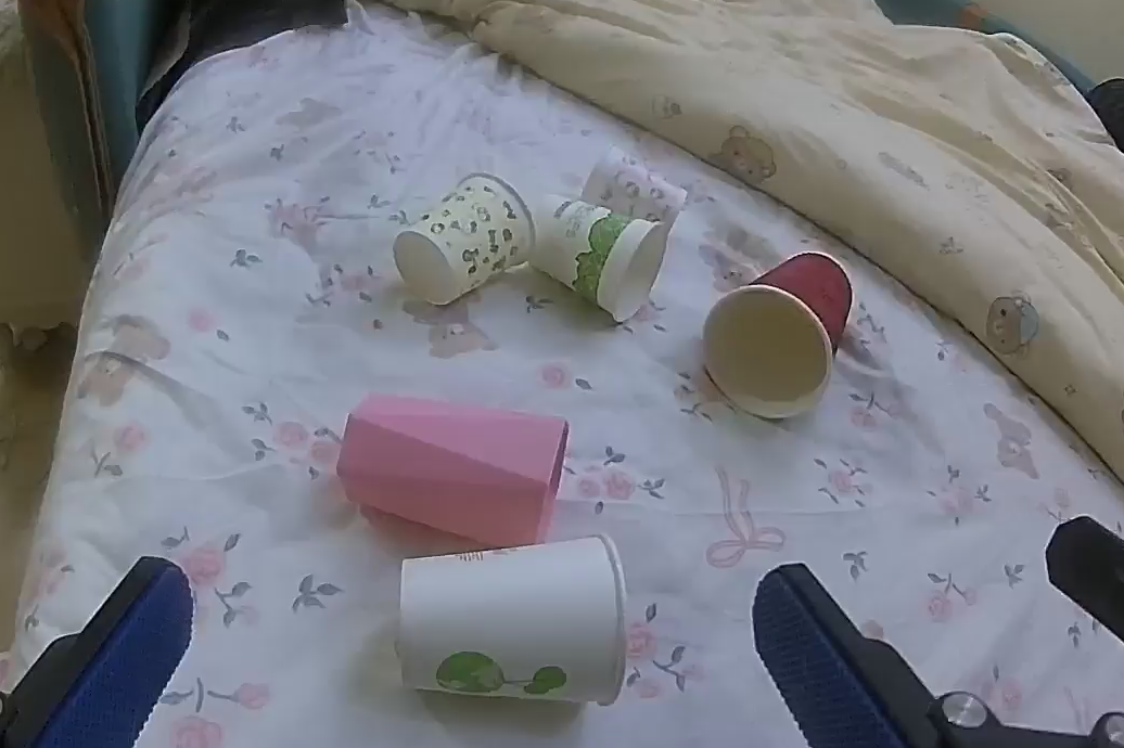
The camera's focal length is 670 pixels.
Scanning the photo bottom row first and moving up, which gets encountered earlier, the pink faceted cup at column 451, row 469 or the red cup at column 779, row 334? the pink faceted cup
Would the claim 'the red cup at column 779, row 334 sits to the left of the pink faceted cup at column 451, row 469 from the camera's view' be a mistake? yes
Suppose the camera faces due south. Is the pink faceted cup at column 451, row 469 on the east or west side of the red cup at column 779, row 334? east
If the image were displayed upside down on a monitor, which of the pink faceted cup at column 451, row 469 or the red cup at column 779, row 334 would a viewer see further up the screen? the pink faceted cup
